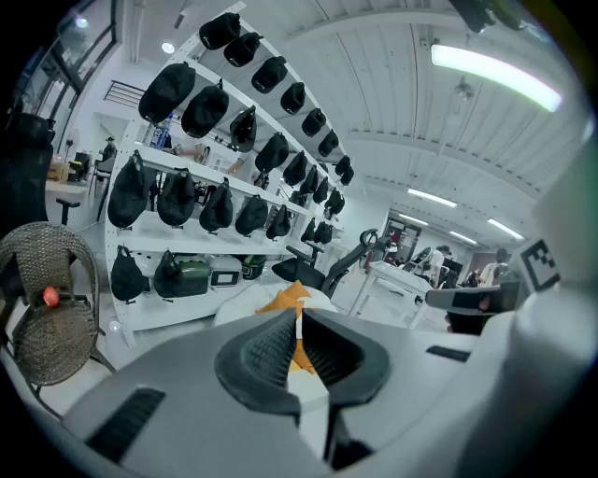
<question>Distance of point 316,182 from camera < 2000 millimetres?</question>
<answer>Yep.</answer>
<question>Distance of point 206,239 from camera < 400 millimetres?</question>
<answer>Nope.</answer>
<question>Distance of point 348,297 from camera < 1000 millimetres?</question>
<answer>Nope.</answer>
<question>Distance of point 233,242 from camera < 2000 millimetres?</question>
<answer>Yep.</answer>
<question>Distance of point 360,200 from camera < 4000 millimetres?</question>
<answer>Nope.</answer>
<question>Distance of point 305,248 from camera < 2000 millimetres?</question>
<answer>Yep.</answer>
